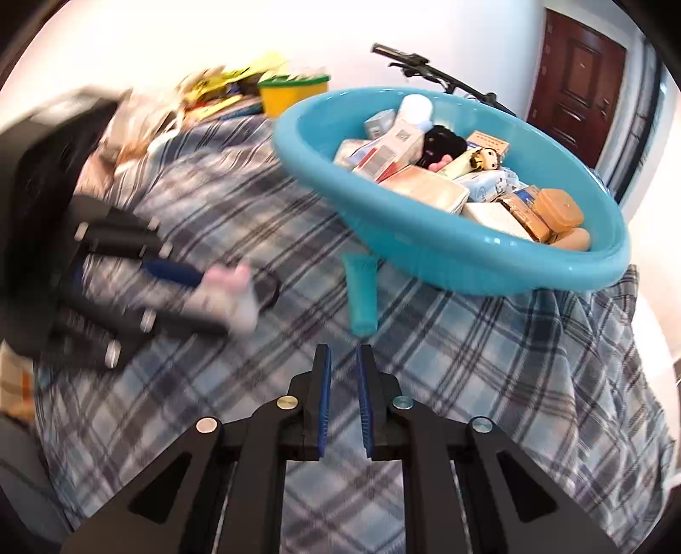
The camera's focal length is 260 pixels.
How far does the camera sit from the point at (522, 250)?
8.9 cm
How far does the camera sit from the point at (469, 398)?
14.4 cm
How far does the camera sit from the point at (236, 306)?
14.0 cm
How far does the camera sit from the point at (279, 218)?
24.7 cm
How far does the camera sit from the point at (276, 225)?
24.2 cm
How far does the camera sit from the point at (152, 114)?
37.1 cm
